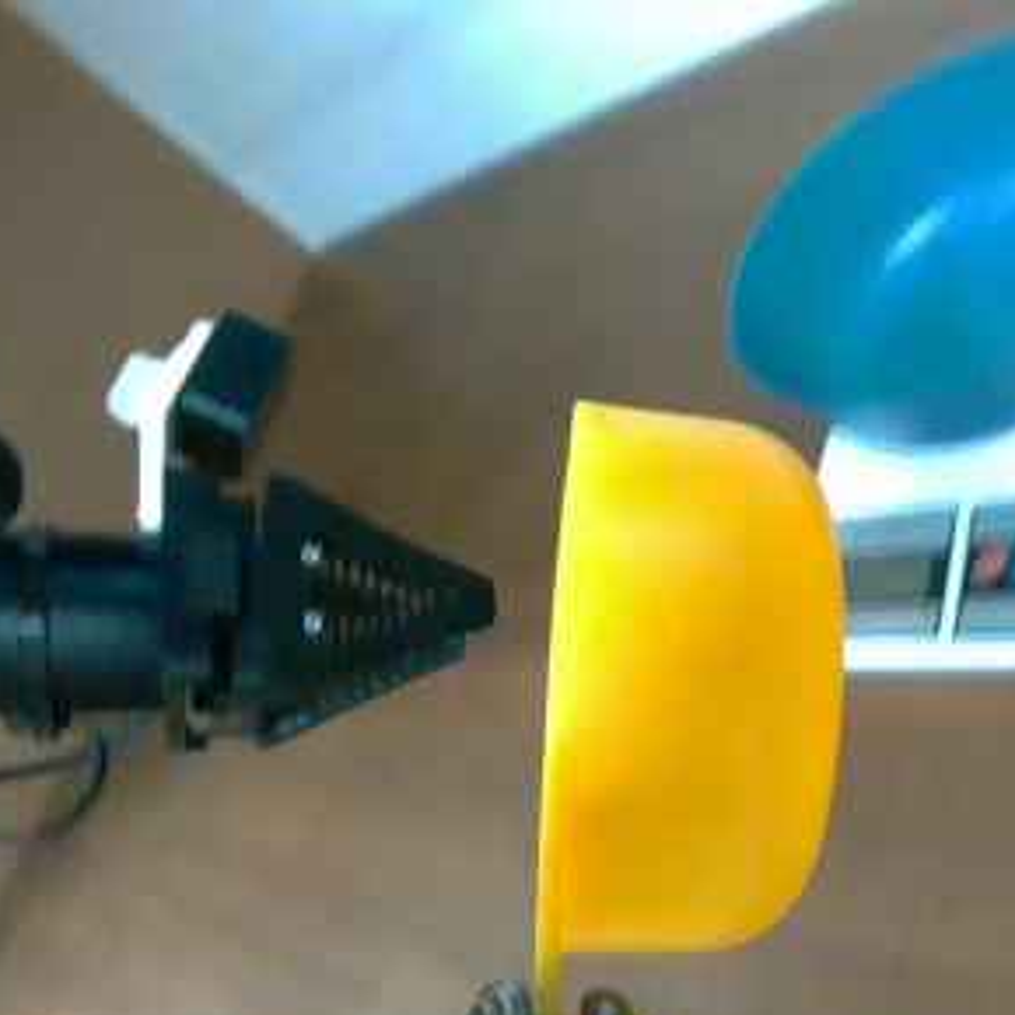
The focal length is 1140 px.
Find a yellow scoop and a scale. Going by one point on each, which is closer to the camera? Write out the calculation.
Yellow scoop: at (698, 572), depth ≈ 10.0 cm
Scale: at (1009, 530), depth ≈ 42.8 cm
Compare the depths: 10.0 < 42.8
Closer to the camera: yellow scoop
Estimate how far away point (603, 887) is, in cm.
10.0
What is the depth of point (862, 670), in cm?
47.0
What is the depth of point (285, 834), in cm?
70.1
